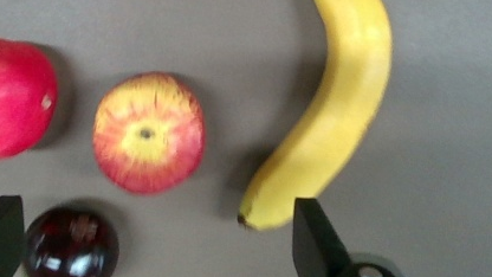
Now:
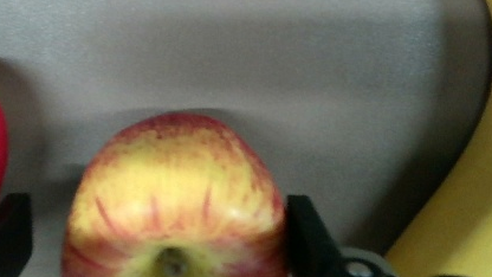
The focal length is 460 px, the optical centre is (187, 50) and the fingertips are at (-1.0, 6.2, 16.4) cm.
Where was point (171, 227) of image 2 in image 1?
[140, 116]
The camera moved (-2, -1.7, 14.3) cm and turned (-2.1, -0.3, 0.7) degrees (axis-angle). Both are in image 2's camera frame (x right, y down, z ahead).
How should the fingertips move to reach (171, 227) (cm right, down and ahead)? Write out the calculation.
In image 1: (140, 116)
Lens distortion: small
Without the rotation = (140, 116) rotated by (2.1, 0.3, -0.7) degrees = (143, 99)
Parallax in y = 99 - 227 = -128 px
Pixels from centre = 99 - 50 = 49 px
Depth = (focal length * move down - pixels from centre * move ahead) / parallax = (460 * (-1.7) - 49 * 14.3) / (-128) = (-782 - 700.7) / (-128) = -1482.7 / (-128) = 11.6 cm
Right of the camera = (x - centre x) * depth / focal length = (171 - 187) * 11.6 / 460 = -0.4 cm
Down from the camera = (y - centre y) * depth / focal length = (227 - 50) * 11.6 / 460 = 4.5 cm
From the fingertips = (right, down, depth) - fingertips = (-0.4, 4.5, 11.6) - (-1.0, 6.2, 16.4) = (0.6, -1.7, -4.8) cm
Between the fingers? no
